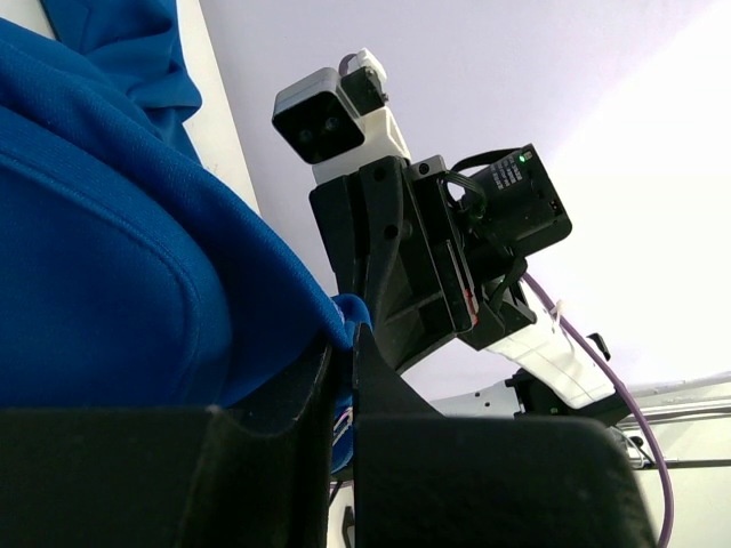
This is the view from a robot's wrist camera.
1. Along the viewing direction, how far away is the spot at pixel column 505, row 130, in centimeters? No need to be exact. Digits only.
69
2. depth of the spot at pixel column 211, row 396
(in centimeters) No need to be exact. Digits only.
13
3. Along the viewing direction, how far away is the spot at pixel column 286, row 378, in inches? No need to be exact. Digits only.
4
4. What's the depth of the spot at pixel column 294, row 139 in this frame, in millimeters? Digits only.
246
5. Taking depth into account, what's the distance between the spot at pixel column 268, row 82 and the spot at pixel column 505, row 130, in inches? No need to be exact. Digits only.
15
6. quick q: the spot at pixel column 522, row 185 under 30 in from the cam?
Yes.
